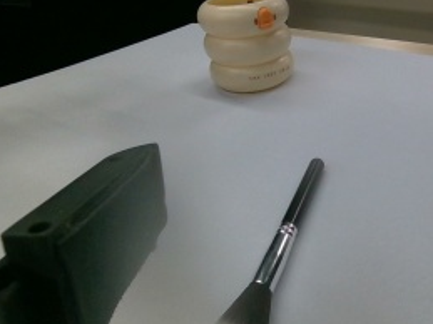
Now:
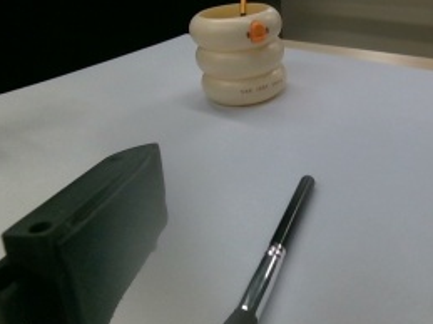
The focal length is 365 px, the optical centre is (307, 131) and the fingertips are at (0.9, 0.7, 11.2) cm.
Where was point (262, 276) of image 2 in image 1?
[275, 252]
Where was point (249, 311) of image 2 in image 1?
[264, 284]
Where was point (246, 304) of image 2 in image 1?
[260, 279]
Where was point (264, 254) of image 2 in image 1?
[277, 232]
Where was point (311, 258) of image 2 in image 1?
[321, 238]
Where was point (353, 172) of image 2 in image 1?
[361, 156]
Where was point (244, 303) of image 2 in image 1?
[259, 277]
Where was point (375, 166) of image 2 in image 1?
[382, 149]
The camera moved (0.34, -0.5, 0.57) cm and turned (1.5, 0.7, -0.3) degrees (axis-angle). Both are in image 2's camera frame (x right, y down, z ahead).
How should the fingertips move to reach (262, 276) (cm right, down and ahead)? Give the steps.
In image 1: (275, 252)
Lens distortion: small
Corrected for the turn = (275, 252) rotated by (-1.5, -0.7, 0.3) degrees = (270, 263)
Parallax in y = 263 - 276 = -13 px
Pixels from centre = 263 - 131 = 132 px
Depth = (focal length · move down - pixels from centre · move ahead) / parallax = (365 · (-0.5) - 132 · 0.57) / (-13) = (-182.5 - 75.24) / (-13) = -257.74 / (-13) = 19.8 cm
Right of the camera = (x - centre x) · depth / focal length = (262 - 307) · 19.8 / 365 = -2.4 cm
Down from the camera = (y - centre y) · depth / focal length = (276 - 131) · 19.8 / 365 = 7.9 cm
From the fingertips = (right, down, depth) - fingertips = (-2.4, 7.9, 19.8) - (0.9, 0.7, 11.2) = (-3.3, 7.2, 8.6) cm
Between the fingers? no
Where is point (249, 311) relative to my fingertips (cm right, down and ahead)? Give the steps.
In image 1: (264, 284)
Lens distortion: small
Corrected for the turn = (264, 284) rotated by (-1.5, -0.7, 0.3) degrees = (258, 295)
Parallax in y = 295 - 311 = -16 px
Pixels from centre = 295 - 131 = 164 px
Depth = (focal length · move down - pixels from centre · move ahead) / parallax = (365 · (-0.5) - 164 · 0.57) / (-16) = (-182.5 - 93.48) / (-16) = -275.98 / (-16) = 17.2 cm
Right of the camera = (x - centre x) · depth / focal length = (249 - 307) · 17.2 / 365 = -2.7 cm
Down from the camera = (y - centre y) · depth / focal length = (311 - 131) · 17.2 / 365 = 8.5 cm
From the fingertips = (right, down, depth) - fingertips = (-2.7, 8.5, 17.2) - (0.9, 0.7, 11.2) = (-3.6, 7.8, 6.0) cm
Between the fingers? no
